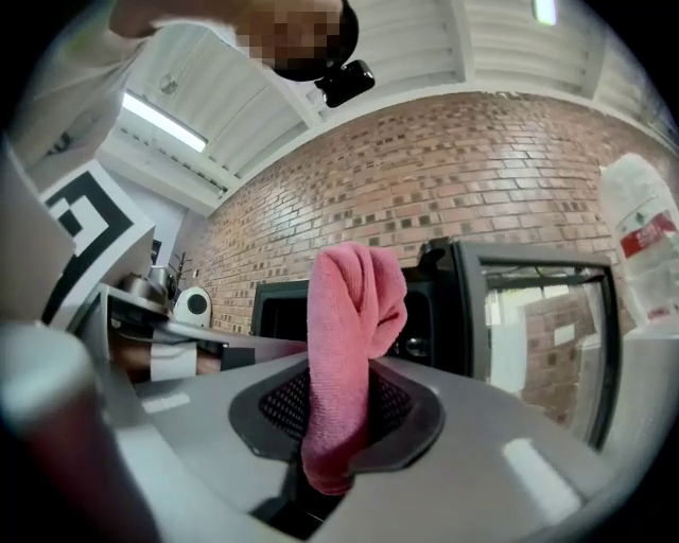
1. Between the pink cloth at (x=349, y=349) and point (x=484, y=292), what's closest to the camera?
pink cloth at (x=349, y=349)
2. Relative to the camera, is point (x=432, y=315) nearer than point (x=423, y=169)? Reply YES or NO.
YES
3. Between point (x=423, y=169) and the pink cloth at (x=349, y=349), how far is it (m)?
0.816
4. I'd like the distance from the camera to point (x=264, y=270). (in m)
0.906
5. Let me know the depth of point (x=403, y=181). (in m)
0.636
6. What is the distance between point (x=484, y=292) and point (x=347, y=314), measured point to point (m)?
0.108
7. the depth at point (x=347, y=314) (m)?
0.079
